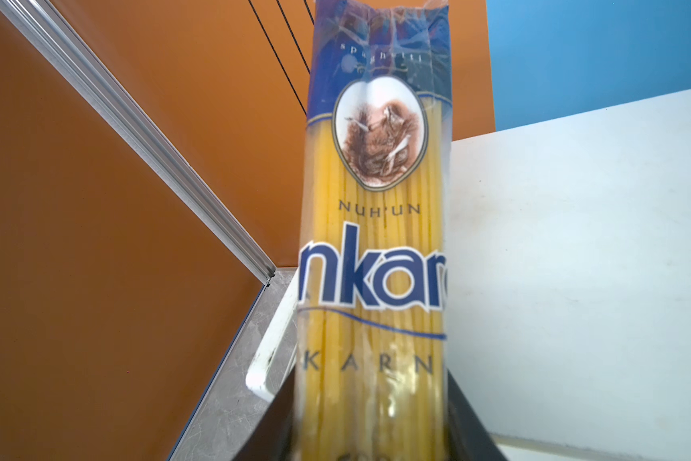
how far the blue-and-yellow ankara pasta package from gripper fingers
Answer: about 0.037 m
